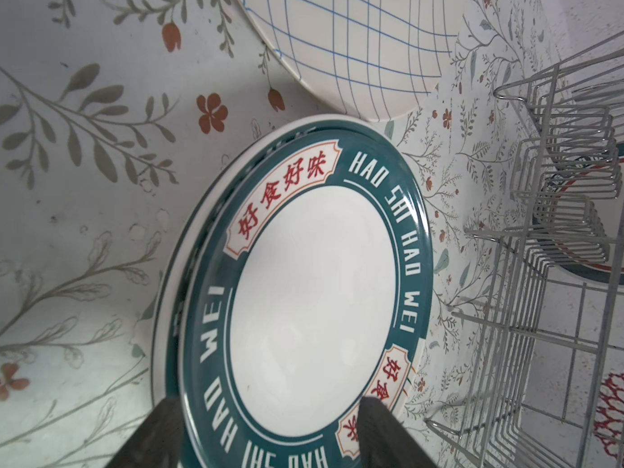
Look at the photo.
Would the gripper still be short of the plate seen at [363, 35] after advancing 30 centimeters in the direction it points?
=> no
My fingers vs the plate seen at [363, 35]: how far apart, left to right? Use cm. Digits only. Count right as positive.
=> 5
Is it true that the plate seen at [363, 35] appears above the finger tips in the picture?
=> yes
